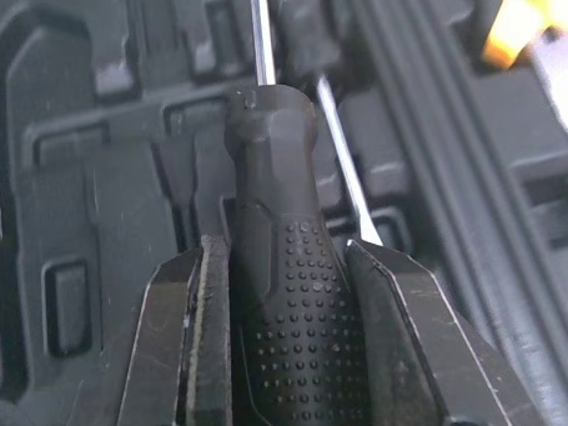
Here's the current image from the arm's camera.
**Question:** how far between the point at (66, 15) and the point at (403, 185)
Measure in inches.
**Answer:** The actual distance between the point at (66, 15) and the point at (403, 185) is close to 5.4 inches.

**Question:** The point at (353, 369) is how far from the point at (215, 165)? Measure in inches.
**Answer:** From the point at (215, 165) to the point at (353, 369) it is 3.6 inches.

**Question:** Determine the distance from the point at (39, 215) to the point at (443, 271). Measure in inches.
**Answer:** Taking depth into account, the point at (39, 215) and the point at (443, 271) are 4.8 inches apart.

